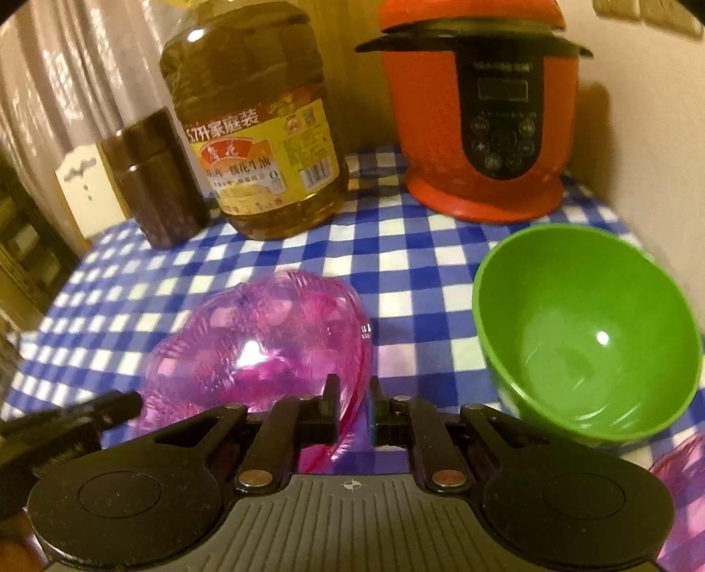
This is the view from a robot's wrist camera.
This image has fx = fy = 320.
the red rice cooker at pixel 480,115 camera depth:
9 inches
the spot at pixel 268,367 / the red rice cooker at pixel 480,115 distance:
10 inches
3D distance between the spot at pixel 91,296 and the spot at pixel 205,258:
9 inches
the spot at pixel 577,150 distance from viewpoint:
14 inches
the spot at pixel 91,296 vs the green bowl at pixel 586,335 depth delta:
8 inches
